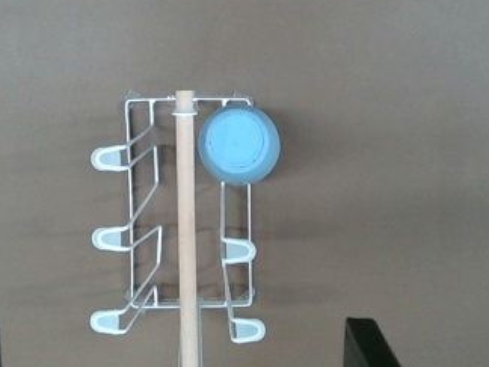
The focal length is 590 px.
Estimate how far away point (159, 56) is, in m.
0.621
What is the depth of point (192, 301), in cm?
47.0
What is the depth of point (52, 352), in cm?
65.3
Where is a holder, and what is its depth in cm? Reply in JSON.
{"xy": [110, 237], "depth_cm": 48.6}
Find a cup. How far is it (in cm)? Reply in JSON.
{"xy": [240, 144], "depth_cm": 47.2}
